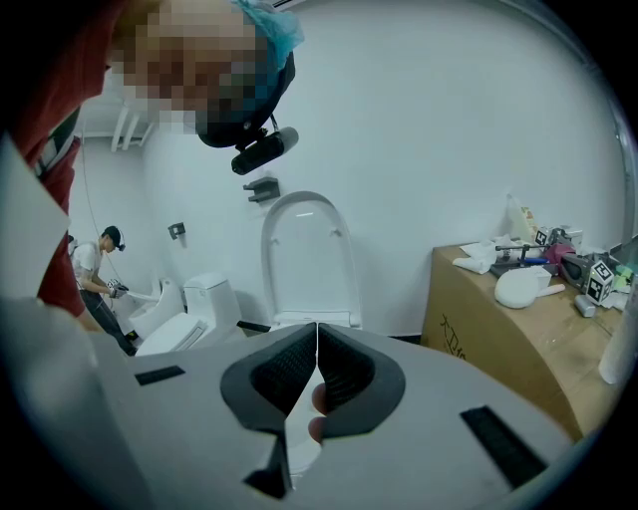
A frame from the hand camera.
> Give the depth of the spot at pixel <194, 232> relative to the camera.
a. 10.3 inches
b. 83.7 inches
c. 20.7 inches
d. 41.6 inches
d
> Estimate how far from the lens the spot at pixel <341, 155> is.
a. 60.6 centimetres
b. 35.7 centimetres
a
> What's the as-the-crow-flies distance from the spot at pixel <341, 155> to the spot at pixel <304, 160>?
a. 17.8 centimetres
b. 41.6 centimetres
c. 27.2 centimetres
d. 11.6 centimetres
a
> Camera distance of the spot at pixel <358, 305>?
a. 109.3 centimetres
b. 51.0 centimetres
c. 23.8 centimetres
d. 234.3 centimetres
b
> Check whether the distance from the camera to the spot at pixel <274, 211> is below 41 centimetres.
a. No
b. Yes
a
